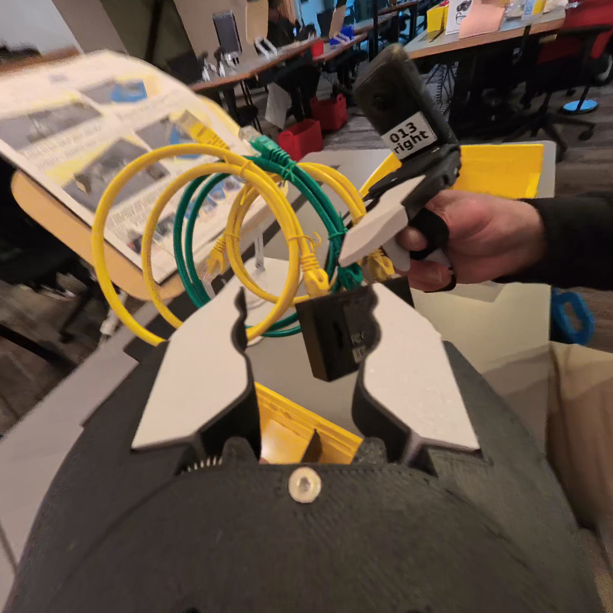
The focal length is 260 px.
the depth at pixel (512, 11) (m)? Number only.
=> 1.379
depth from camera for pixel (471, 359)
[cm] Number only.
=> 36.3
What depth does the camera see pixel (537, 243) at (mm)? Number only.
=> 233
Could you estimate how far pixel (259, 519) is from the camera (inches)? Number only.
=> 1.8
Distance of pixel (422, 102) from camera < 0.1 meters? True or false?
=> false
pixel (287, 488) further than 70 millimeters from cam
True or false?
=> false
